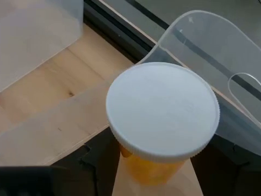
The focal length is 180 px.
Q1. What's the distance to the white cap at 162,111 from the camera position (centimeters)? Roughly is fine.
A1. Around 7 centimeters

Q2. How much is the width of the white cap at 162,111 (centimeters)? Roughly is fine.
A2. Around 4 centimeters

